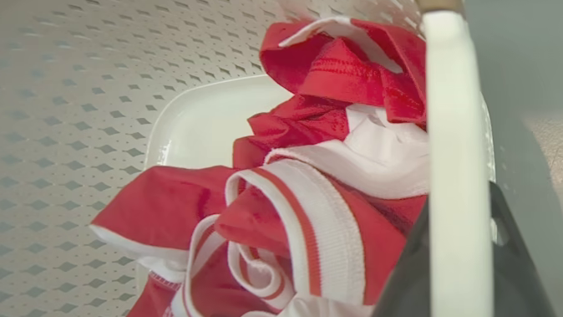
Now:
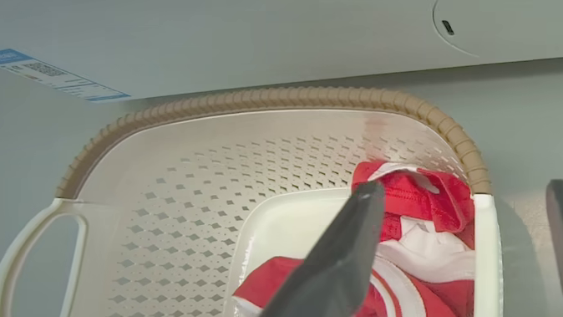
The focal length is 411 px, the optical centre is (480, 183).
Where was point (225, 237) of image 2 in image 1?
[128, 146]
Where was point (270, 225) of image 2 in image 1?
[186, 130]
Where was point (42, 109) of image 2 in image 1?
out of view
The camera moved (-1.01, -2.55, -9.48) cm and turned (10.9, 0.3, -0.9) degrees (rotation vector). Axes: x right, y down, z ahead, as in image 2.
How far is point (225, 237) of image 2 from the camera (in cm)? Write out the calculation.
In image 1: (128, 146)
Lens distortion: too large to triangulate
Depth ≈ 35.5 cm
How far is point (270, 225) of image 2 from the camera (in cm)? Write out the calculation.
In image 1: (186, 130)
Lens distortion: small
Without the rotation = (186, 130) rotated by (-10.9, -0.3, 0.9) degrees = (185, 204)
Parallax in x = 185 − 270 = -85 px
Pixels from centre = 185 − 480 = -295 px
Depth = (focal length × move right − pixels from centre × move ahead) / parallax = (411 × (-1.01) − (-295) × (-9.48)) / (-85) = (-415.11 − 2796.6) / (-85) = -3211.71 / (-85) = 37.8 cm
